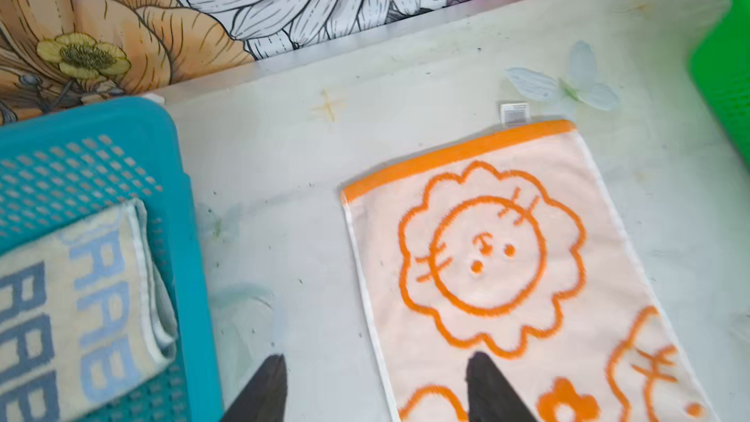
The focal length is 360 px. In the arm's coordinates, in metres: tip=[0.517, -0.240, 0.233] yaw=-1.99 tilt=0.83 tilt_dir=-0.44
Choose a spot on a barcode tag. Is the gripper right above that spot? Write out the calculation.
Barcode tag: pixel (512, 109)
Where the gripper would land: (370, 339)
Gap right in the picture ~ 0.147 m
Gap up in the picture ~ 0.201 m
Picture right, in the arm's axes = (cos(yaw), sin(yaw)) = (cos(-1.99), sin(-1.99)) = (-0.407, -0.913)
Picture up, in the arm's axes = (-sin(yaw), cos(yaw)) = (0.913, -0.407)
Move = gap right * picture right + gap up * picture up = 0.147 * (-0.407, -0.913) + 0.201 * (0.913, -0.407) = (0.124, -0.216) m
New position = tip + move = (0.517, -0.240) + (0.124, -0.216) = (0.641, -0.456) m
Length of the move = sqrt(0.124**2 + (-0.216)**2) = 0.249 m
Lined up (within 0.02 m)? 0.249 >= 0.02, so no
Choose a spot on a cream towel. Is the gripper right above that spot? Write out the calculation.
Cream towel: pixel (22, 340)
Where the gripper would land: (370, 339)
Gap right in the picture ~ -0.264 m
Gap up in the picture ~ 0.003 m
Picture right, in the arm's axes = (cos(yaw), sin(yaw)) = (cos(-1.99), sin(-1.99)) = (-0.407, -0.913)
Picture up, in the arm's axes = (-sin(yaw), cos(yaw)) = (0.913, -0.407)
Move = gap right * picture right + gap up * picture up = -0.264 * (-0.407, -0.913) + 0.003 * (0.913, -0.407) = (0.110, 0.240) m
New position = tip + move = (0.517, -0.240) + (0.110, 0.240) = (0.627, 0.000) m
Length of the move = sqrt(0.110**2 + 0.240**2) = 0.264 m
Lined up (within 0.02 m)? 0.264 >= 0.02, so no
